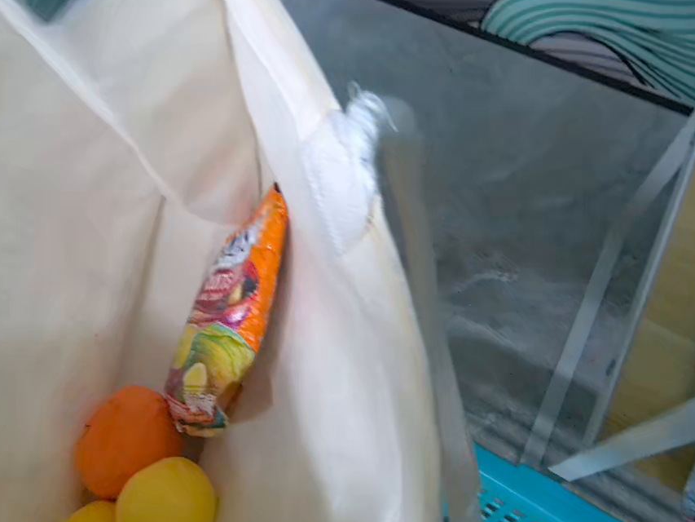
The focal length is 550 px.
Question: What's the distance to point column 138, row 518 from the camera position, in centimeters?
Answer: About 30.8 cm from the camera.

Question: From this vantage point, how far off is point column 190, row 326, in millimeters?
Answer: Looks like 346 mm.

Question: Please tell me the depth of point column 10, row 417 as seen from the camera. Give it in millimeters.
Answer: Its depth is about 322 mm.

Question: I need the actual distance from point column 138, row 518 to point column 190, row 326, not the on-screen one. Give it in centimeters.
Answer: My estimate is 10.7 cm.

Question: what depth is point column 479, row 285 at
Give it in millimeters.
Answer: 433 mm or so.

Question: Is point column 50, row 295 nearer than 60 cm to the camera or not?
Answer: yes

